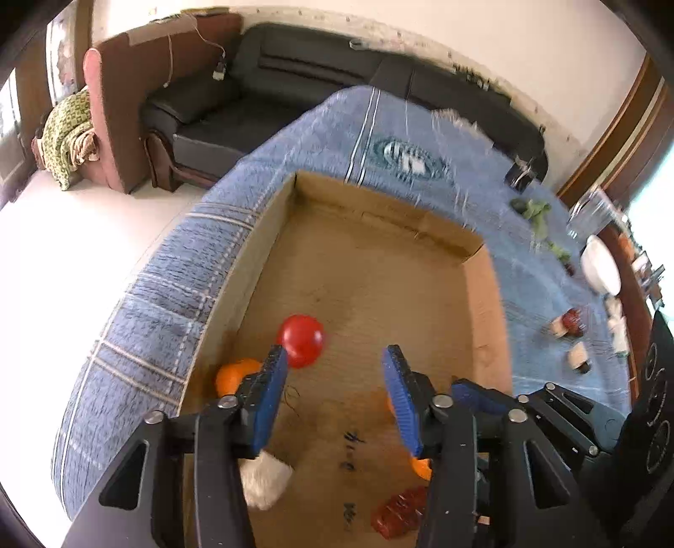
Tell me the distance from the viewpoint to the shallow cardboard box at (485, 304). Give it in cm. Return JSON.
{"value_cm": 20.9}

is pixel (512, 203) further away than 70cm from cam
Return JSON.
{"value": false}

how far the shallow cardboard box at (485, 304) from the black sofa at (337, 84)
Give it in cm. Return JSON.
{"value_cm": 126.4}

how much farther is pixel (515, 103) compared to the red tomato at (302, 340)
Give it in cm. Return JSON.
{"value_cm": 76.5}

